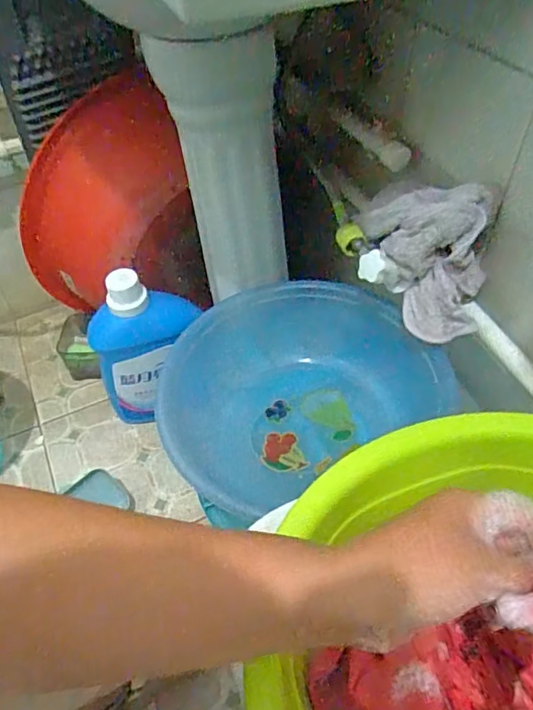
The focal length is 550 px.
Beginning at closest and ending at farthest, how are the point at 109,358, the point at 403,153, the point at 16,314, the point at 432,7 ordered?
1. the point at 432,7
2. the point at 403,153
3. the point at 109,358
4. the point at 16,314

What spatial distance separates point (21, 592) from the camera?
9.97 inches

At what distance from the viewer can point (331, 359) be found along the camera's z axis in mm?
713

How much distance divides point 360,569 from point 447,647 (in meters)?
0.14

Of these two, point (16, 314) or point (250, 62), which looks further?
point (16, 314)

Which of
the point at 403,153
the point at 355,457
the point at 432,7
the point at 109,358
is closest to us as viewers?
the point at 355,457

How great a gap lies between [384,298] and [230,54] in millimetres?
328

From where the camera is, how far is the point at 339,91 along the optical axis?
691mm

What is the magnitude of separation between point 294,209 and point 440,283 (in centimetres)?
33.7

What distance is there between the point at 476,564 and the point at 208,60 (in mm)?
568

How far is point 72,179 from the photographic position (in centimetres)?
86.1

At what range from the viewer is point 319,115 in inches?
28.33

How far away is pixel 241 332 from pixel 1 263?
0.61m

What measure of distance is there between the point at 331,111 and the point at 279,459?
45.4cm

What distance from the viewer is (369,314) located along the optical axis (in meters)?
0.69

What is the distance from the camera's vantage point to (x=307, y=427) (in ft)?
2.25

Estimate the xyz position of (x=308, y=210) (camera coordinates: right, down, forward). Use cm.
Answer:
(6.6, -22.7, 85.8)

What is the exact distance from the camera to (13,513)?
27.7cm

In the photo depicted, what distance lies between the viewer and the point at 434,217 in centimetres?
55.9

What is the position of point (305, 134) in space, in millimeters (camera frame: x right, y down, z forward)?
(53, -299, 743)

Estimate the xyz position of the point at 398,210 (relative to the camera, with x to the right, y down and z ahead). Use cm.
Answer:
(14.5, -16.0, 60.5)

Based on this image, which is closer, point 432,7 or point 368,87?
point 432,7

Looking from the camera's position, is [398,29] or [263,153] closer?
[398,29]
